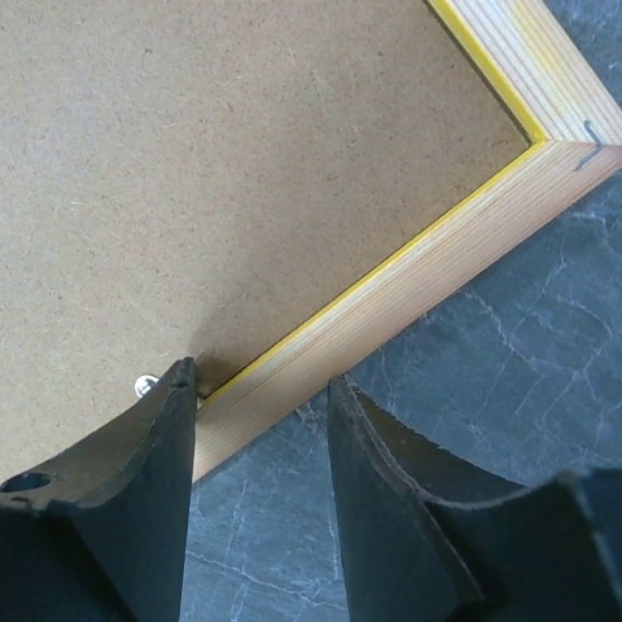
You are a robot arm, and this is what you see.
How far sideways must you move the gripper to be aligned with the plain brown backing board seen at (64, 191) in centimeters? Measured sideways from the fingers, the position of the plain brown backing board is 5.3 cm to the left.
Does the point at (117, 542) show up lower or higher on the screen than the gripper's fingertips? In the photo, the point at (117, 542) appears lower than the gripper's fingertips.
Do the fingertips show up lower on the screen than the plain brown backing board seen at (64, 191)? Yes.
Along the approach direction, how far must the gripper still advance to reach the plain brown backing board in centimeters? Counting only the direction the gripper points, the plain brown backing board is ahead of the jaw tips by 3.7 cm.
